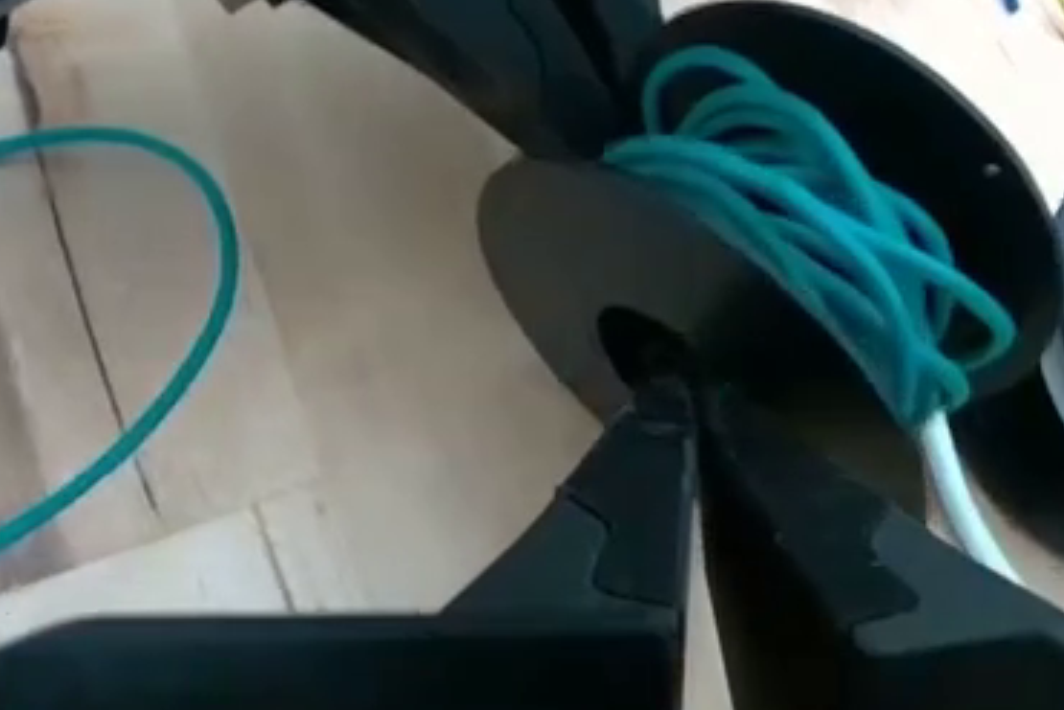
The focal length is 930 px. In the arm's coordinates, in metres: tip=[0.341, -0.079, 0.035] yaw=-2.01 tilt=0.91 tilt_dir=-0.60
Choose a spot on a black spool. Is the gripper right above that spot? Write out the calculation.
Black spool: at (677, 268)
Spot straight below the gripper: (621, 514)
Offset right in the picture ≈ -0.005 m, ignoring height (the point only appears right of the landing spot because of the viewpoint)
Offset up in the picture ≈ 0.014 m
Picture right, in the arm's axes = (cos(yaw), sin(yaw)) = (cos(-2.01), sin(-2.01)) = (-0.425, -0.905)
Picture up, in the arm's axes = (-sin(yaw), cos(yaw)) = (0.905, -0.425)
Move = offset right × picture right + offset up × picture up = -0.005 × (-0.425, -0.905) + 0.014 × (0.905, -0.425) = (0.015, -0.001) m
Goal = tip + move = (0.341, -0.079) + (0.015, -0.001) = (0.356, -0.080) m
Length of the move = √(0.015² + (-0.001)²) = 0.015 m
Lined up (within 0.02 m)? 0.015 < 0.02, so yes
